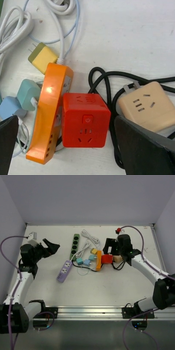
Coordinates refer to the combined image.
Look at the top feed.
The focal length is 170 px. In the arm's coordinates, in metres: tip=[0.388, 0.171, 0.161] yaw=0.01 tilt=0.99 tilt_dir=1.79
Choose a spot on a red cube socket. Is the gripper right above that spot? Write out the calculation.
Red cube socket: at (85, 121)
Spot straight below the gripper: (82, 118)
Gap right in the picture: about 0.003 m
Gap up in the picture: about -0.004 m
Picture right, in the arm's axes = (cos(yaw), sin(yaw)) = (cos(0.01), sin(0.01)) = (1.000, 0.010)
Picture up, in the arm's axes = (-sin(yaw), cos(yaw)) = (-0.010, 1.000)
Move = gap right * picture right + gap up * picture up = 0.003 * (1.000, 0.010) + (-0.004) * (-0.010, 1.000) = (0.003, -0.004) m
New position = tip + move = (0.388, 0.171) + (0.003, -0.004) = (0.391, 0.167) m
Distance to move = sqrt(0.003^2 + (-0.004)^2) = 0.005 m
Lined up (within 0.02 m)? 0.005 < 0.02, so yes
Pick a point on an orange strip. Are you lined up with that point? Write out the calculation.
Orange strip: at (49, 114)
Spot straight below the gripper: (82, 118)
Gap right in the picture: about -0.057 m
Gap up in the picture: about 0.004 m
Picture right, in the arm's axes = (cos(yaw), sin(yaw)) = (cos(0.01), sin(0.01)) = (1.000, 0.010)
Picture up, in the arm's axes = (-sin(yaw), cos(yaw)) = (-0.010, 1.000)
Move = gap right * picture right + gap up * picture up = -0.057 * (1.000, 0.010) + 0.004 * (-0.010, 1.000) = (-0.057, 0.003) m
New position = tip + move = (0.388, 0.171) + (-0.057, 0.003) = (0.331, 0.174) m
Distance to move = sqrt((-0.057)^2 + 0.003^2) = 0.057 m
Lined up (within 0.02 m)? 0.057 >= 0.02, so no
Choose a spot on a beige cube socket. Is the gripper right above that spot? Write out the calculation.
Beige cube socket: at (147, 106)
Spot straight below the gripper: (82, 118)
Gap right in the picture: about 0.079 m
Gap up in the picture: about 0.015 m
Picture right, in the arm's axes = (cos(yaw), sin(yaw)) = (cos(0.01), sin(0.01)) = (1.000, 0.010)
Picture up, in the arm's axes = (-sin(yaw), cos(yaw)) = (-0.010, 1.000)
Move = gap right * picture right + gap up * picture up = 0.079 * (1.000, 0.010) + 0.015 * (-0.010, 1.000) = (0.079, 0.016) m
New position = tip + move = (0.388, 0.171) + (0.079, 0.016) = (0.467, 0.187) m
Distance to move = sqrt(0.079^2 + 0.016^2) = 0.081 m
Lined up (within 0.02 m)? 0.081 >= 0.02, so no
